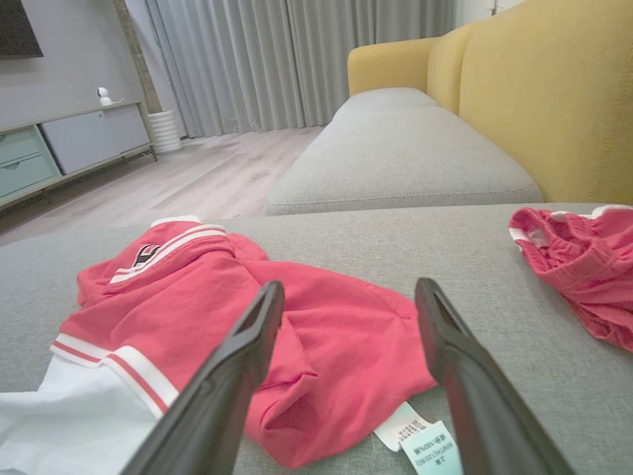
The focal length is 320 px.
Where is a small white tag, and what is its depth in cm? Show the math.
Pixel: (404, 424)
Opposite edges: (385, 445), (417, 414)
Size in the image = √((417 - 385)² + (445 - 414)²) = 45 px
Real size ≈ 2.4 cm
Depth = focal length × real size / size in the image = 320 × 2.4 / 45 = 17.1 cm
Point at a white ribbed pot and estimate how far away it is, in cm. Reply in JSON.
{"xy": [167, 140], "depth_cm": 305.2}
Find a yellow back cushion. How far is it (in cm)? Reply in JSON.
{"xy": [612, 86], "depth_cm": 44.7}
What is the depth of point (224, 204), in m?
1.667
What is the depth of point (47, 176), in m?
1.898
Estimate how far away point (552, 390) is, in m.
0.186
